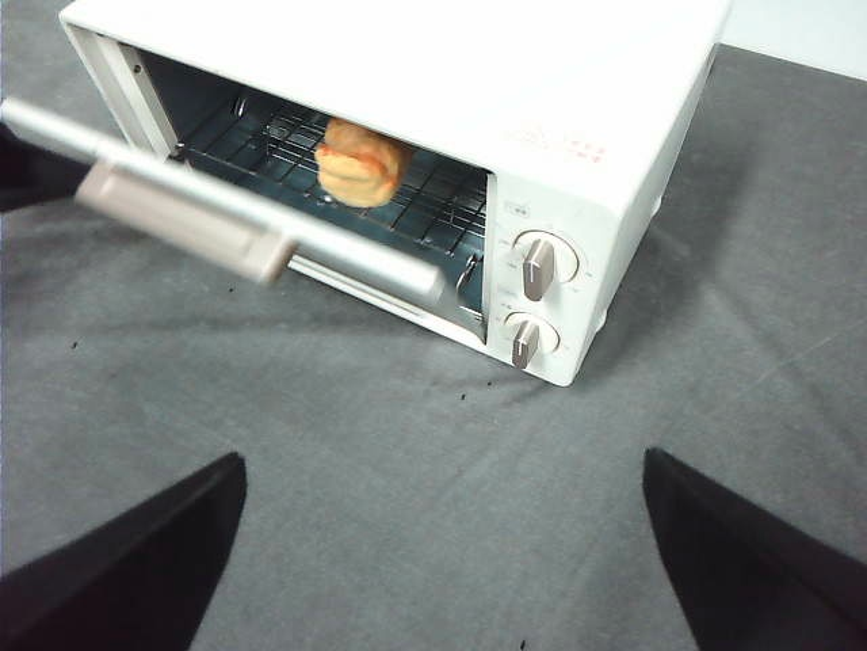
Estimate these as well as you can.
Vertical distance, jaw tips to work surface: 11 inches
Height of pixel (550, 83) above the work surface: 8 inches
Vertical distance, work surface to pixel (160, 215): 7 inches
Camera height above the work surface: 16 inches
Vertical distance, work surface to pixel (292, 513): 0 inches
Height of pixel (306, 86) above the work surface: 8 inches
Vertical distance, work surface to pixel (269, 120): 2 inches
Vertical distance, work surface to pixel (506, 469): 0 inches
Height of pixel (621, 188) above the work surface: 8 inches
